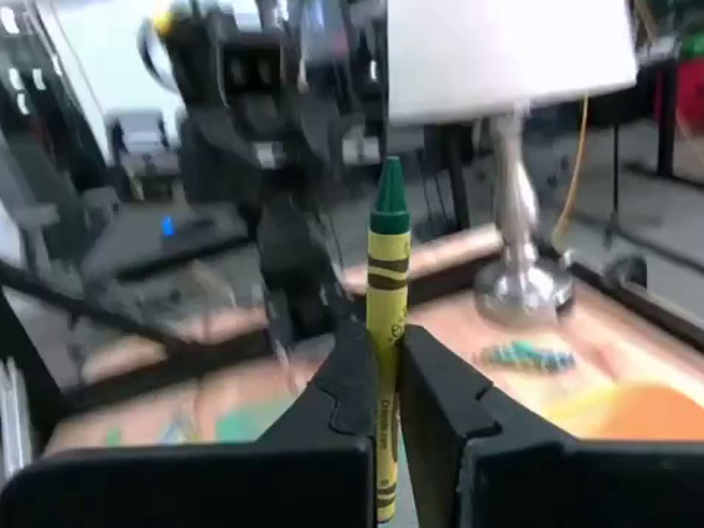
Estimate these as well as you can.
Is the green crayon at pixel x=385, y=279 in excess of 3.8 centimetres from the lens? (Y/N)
Y

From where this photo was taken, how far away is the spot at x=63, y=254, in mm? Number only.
2581

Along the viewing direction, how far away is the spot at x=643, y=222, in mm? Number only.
2563

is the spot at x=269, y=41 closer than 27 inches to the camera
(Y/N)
Y

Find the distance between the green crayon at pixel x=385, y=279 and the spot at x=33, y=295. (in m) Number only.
0.610

